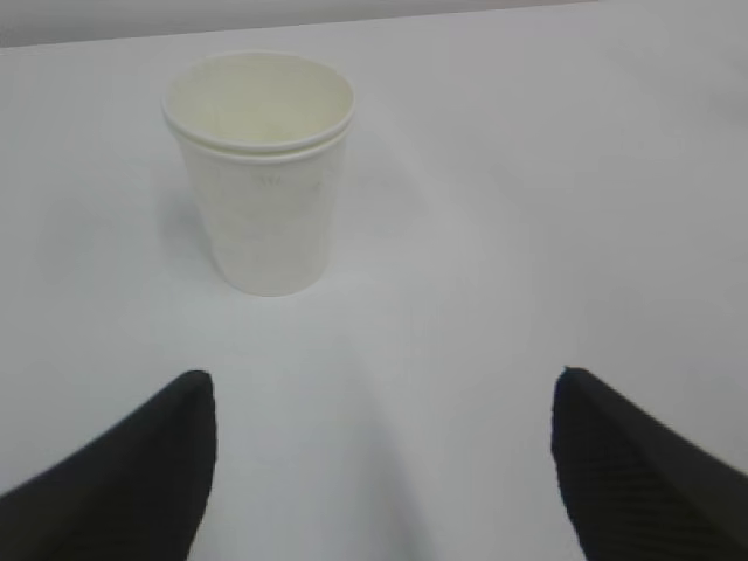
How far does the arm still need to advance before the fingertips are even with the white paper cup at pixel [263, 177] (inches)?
~3.9 in
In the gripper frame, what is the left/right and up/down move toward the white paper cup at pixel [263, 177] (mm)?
left 42 mm and up 28 mm
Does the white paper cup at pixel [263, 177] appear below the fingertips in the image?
no
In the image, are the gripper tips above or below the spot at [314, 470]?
above
